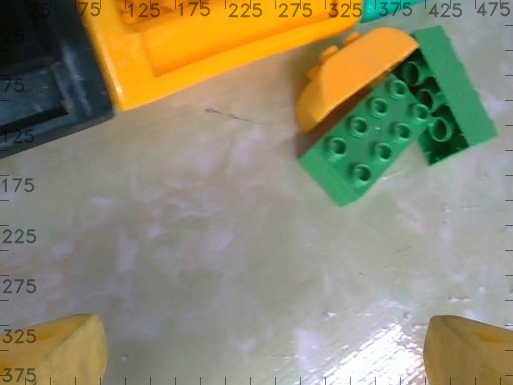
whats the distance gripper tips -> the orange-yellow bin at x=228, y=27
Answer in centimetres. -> Close to 11.2 cm.
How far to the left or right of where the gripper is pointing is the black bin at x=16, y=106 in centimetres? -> 8.1 cm to the left or so.
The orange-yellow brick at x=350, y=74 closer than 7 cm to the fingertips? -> no
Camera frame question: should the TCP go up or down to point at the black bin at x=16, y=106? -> Looks like up.
